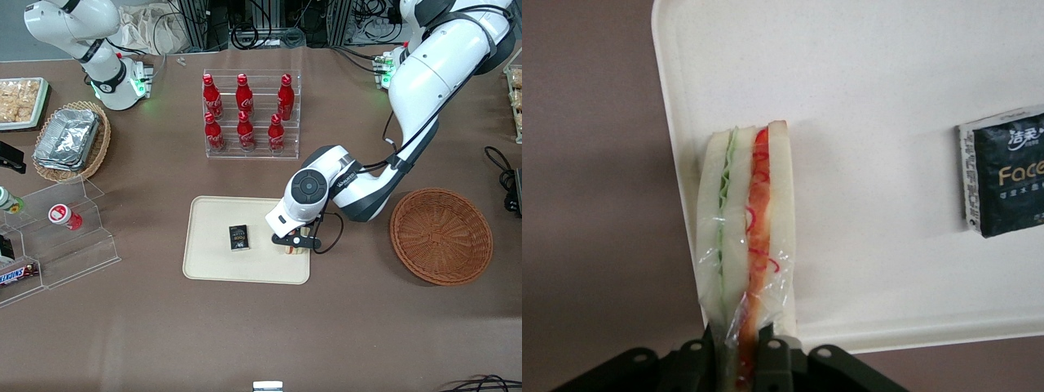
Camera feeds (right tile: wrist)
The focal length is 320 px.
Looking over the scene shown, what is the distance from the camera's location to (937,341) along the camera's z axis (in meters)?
0.26

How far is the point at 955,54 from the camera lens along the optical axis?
198 millimetres

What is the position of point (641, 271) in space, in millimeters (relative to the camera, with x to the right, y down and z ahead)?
(-106, 53, 232)

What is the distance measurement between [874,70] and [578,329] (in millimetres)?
286

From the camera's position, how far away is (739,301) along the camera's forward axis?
0.13 m

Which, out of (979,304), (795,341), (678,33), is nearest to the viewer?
(795,341)

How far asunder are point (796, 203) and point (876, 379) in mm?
137

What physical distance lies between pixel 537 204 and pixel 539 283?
0.06m

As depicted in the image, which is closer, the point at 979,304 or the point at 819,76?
the point at 819,76

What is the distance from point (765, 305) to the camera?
0.13 metres

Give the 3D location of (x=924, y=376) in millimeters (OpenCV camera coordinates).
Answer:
(120, 151, 270)

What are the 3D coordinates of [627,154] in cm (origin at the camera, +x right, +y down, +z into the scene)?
(-10.4, -3.0, 20.8)

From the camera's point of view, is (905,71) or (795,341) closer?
(795,341)

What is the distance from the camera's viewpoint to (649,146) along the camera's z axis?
0.21 metres

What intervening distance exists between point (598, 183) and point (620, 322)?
0.11 m

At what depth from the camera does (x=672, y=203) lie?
219 mm

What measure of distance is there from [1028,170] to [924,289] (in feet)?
0.36

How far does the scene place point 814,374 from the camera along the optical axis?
104mm

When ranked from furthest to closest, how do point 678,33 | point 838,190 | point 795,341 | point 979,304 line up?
point 979,304
point 838,190
point 678,33
point 795,341

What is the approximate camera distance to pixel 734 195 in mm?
152

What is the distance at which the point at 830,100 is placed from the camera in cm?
20.3

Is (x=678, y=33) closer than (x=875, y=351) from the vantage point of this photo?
Yes

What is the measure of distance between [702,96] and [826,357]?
0.16 m
